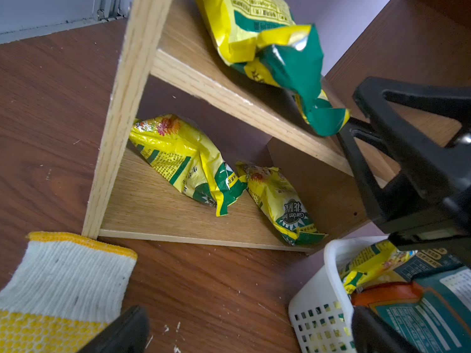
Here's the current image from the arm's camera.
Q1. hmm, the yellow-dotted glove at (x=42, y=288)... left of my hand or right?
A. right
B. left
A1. B

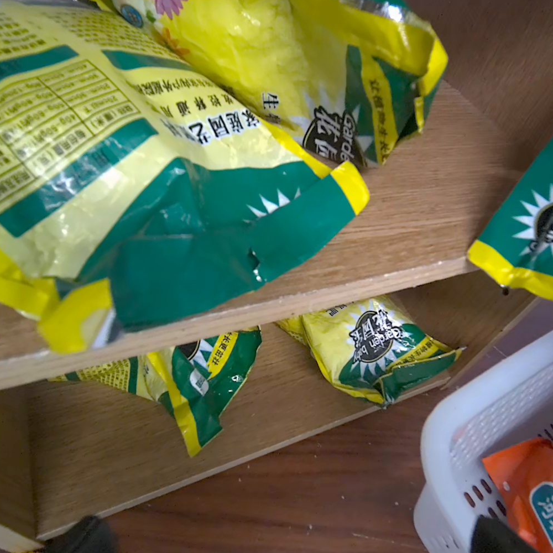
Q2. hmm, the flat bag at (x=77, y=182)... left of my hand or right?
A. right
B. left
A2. B

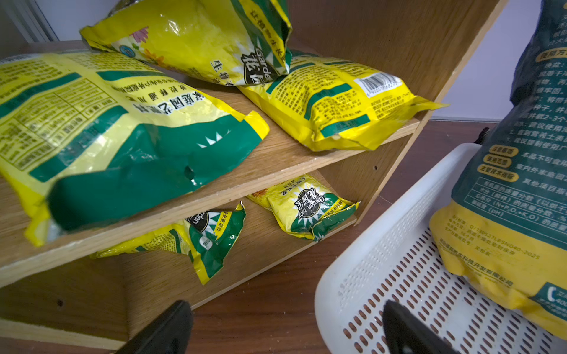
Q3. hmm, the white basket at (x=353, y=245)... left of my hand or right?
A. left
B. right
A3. B

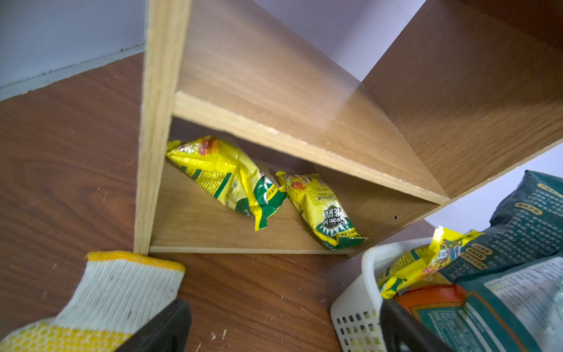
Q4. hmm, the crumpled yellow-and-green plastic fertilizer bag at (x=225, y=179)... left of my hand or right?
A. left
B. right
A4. A

